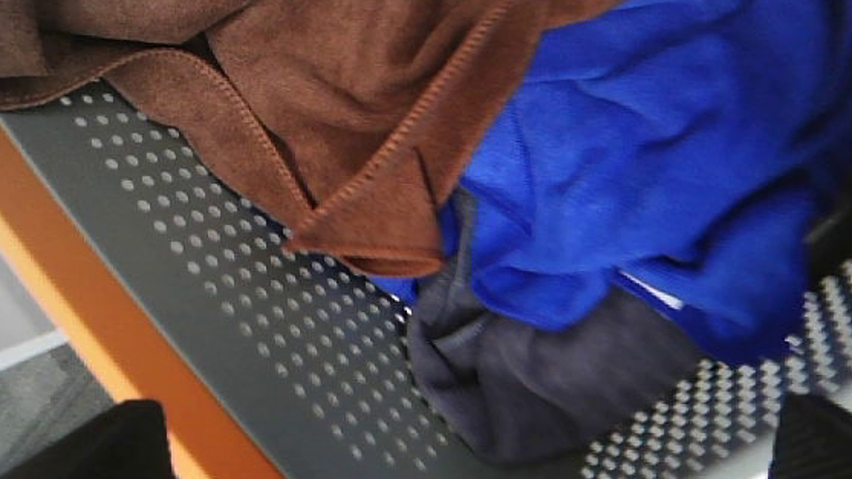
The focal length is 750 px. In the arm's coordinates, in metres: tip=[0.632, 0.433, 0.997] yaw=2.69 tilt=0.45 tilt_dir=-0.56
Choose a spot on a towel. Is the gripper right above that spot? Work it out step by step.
Towel: at (338, 43)
Where the gripper would land: (675, 203)
Gap right in the image: about -0.134 m
Gap up in the image: about 0.052 m
Image right, in the arm's axes = (cos(yaw), sin(yaw)) = (cos(2.69), sin(2.69)) = (-0.900, 0.436)
Image up, in the arm's axes = (-sin(yaw), cos(yaw)) = (-0.436, -0.900)
Move = gap right * image right + gap up * image up = -0.134 * (-0.900, 0.436) + 0.052 * (-0.436, -0.900) = (0.098, -0.105) m
Target = tip + move = (0.632, 0.433) + (0.098, -0.105) = (0.730, 0.328) m
Length of the move = sqrt(0.098^2 + (-0.105)^2) = 0.144 m
Lined up (within 0.02 m)? 0.144 >= 0.02, so no
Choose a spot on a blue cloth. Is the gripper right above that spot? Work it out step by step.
Blue cloth: at (673, 149)
Where the gripper would land: (675, 203)
Gap right in the image: about -0.003 m
Gap up in the image: about 0.020 m
Image right, in the arm's axes = (cos(yaw), sin(yaw)) = (cos(2.69), sin(2.69)) = (-0.900, 0.436)
Image up, in the arm's axes = (-sin(yaw), cos(yaw)) = (-0.436, -0.900)
Move = gap right * image right + gap up * image up = -0.003 * (-0.900, 0.436) + 0.020 * (-0.436, -0.900) = (-0.006, -0.019) m
Target = tip + move = (0.632, 0.433) + (-0.006, -0.019) = (0.626, 0.414) m
Length of the move = sqrt((-0.006)^2 + (-0.019)^2) = 0.01992 m
Lined up (within 0.02 m)? 0.01992 < 0.02, so yes
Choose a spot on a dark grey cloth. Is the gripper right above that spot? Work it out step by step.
Dark grey cloth: at (536, 380)
Where the gripper would land: (675, 203)
Gap right in the image: about -0.049 m
Gap up in the image: about -0.083 m
Image right, in the arm's axes = (cos(yaw), sin(yaw)) = (cos(2.69), sin(2.69)) = (-0.900, 0.436)
Image up, in the arm's axes = (-sin(yaw), cos(yaw)) = (-0.436, -0.900)
Move = gap right * image right + gap up * image up = -0.049 * (-0.900, 0.436) + (-0.083) * (-0.436, -0.900) = (0.080, 0.053) m
Target = tip + move = (0.632, 0.433) + (0.080, 0.053) = (0.712, 0.486) m
Length of the move = sqrt(0.080^2 + 0.053^2) = 0.096 m
Lined up (within 0.02 m)? 0.096 >= 0.02, so no
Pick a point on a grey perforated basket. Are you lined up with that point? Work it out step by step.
Grey perforated basket: at (262, 317)
Where the gripper would land: (675, 203)
Gap right in the image: about -0.144 m
Gap up in the image: about -0.051 m
Image right, in the arm's axes = (cos(yaw), sin(yaw)) = (cos(2.69), sin(2.69)) = (-0.900, 0.436)
Image up, in the arm's axes = (-sin(yaw), cos(yaw)) = (-0.436, -0.900)
Move = gap right * image right + gap up * image up = -0.144 * (-0.900, 0.436) + (-0.051) * (-0.436, -0.900) = (0.152, -0.017) m
Target = tip + move = (0.632, 0.433) + (0.152, -0.017) = (0.784, 0.416) m
Length of the move = sqrt(0.152^2 + (-0.017)^2) = 0.153 m
Lined up (within 0.02 m)? 0.153 >= 0.02, so no
